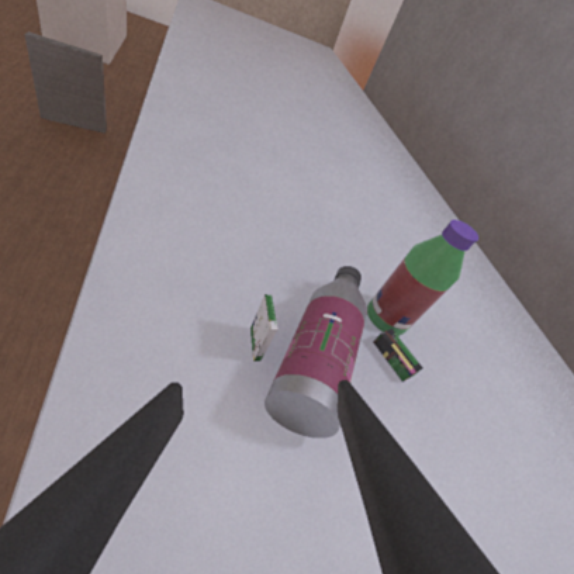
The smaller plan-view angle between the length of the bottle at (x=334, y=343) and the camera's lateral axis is 69°.
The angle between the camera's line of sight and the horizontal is 44°.
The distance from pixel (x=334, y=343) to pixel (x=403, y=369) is 0.114 m.
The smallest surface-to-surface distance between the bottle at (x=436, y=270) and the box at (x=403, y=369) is 0.007 m.
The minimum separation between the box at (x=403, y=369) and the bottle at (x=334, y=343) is 0.027 m.
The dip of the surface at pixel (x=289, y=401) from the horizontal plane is 90°.
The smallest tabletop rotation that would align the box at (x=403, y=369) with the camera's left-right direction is 59°.
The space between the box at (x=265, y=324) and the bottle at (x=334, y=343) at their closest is 0.016 m.
